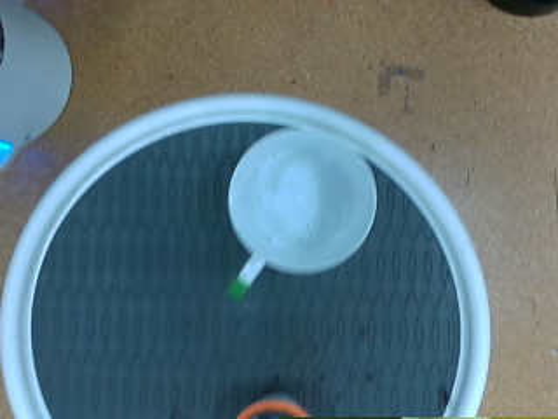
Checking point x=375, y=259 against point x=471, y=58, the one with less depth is point x=375, y=259.
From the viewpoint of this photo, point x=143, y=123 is 13.2 inches away.
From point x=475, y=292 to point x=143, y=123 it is 9.1 inches.
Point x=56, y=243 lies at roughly 13.4 inches from the camera.
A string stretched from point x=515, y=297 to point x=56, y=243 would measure 16.0 inches.
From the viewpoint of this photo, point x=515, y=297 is 20.2 inches away.
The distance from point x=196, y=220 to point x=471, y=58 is 13.2 inches.
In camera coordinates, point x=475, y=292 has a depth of 13.1 inches.
